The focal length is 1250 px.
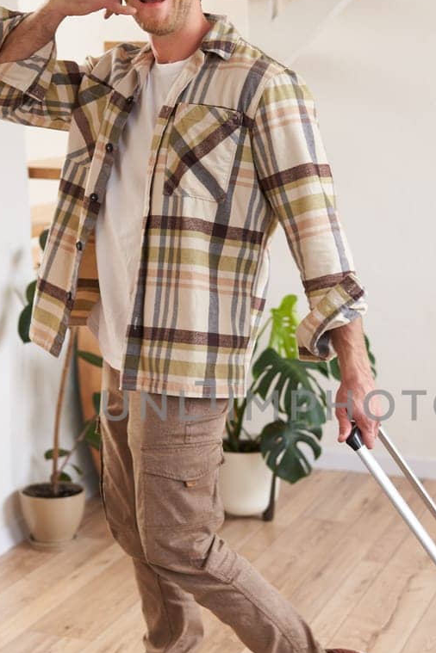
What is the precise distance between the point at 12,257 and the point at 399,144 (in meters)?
1.37

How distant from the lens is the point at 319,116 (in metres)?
4.33

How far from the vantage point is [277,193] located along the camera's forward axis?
2.22m

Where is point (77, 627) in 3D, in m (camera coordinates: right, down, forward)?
(-0.36, 0.77, 3.19)

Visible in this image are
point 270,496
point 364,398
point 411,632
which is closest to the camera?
point 364,398

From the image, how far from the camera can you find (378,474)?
2186 mm

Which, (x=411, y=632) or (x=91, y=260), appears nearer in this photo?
(x=91, y=260)

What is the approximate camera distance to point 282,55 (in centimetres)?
391

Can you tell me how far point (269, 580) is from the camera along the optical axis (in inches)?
140

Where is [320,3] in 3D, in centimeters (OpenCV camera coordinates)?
(31, -97, 380)

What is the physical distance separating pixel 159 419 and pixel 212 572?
31 cm

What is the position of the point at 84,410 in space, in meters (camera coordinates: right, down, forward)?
(-0.43, 0.27, 4.08)

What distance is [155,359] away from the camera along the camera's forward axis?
2.26 metres

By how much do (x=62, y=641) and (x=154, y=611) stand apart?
644 mm

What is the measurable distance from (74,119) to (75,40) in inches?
87.4

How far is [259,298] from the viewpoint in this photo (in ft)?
7.78

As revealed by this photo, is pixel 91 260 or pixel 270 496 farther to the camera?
pixel 270 496

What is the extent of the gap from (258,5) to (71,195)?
5.42 ft

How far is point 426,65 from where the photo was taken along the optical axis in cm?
411

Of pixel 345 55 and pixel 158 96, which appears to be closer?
pixel 158 96

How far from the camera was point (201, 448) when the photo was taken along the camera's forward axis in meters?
2.33

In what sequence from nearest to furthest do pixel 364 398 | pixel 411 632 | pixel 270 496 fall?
pixel 364 398 < pixel 411 632 < pixel 270 496

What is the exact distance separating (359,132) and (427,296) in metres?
0.60
